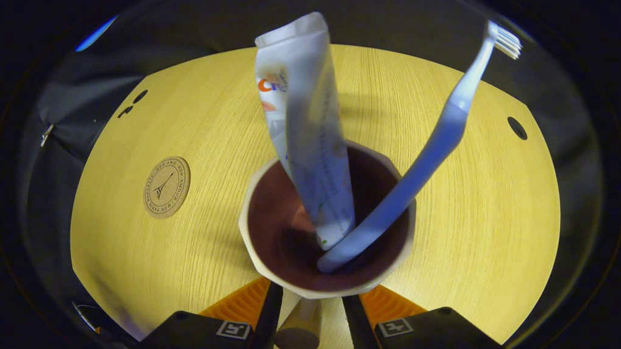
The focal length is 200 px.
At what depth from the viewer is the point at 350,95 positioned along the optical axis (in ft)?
0.781

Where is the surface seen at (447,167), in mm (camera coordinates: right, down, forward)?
(155, -12, 182)

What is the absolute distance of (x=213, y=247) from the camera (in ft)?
0.552

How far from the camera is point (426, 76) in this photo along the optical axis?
0.256 m

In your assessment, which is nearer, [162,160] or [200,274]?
[200,274]

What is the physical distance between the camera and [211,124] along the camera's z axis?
23.9 centimetres

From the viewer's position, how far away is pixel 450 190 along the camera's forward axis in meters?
0.171

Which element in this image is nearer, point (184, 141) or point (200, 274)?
point (200, 274)

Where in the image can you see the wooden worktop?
[484, 209]

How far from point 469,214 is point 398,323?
0.558 ft

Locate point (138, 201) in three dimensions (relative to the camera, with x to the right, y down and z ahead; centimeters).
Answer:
(-25.0, 3.8, 20.0)

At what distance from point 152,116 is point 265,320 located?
1.377ft

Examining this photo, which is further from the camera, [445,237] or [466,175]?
[466,175]

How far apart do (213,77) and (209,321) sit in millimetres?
403

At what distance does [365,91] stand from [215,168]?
8.81 inches

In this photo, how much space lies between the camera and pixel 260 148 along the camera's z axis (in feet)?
0.697

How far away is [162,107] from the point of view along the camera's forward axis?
11.24 inches

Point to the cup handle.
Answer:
[299,331]

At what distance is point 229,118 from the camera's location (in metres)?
0.239
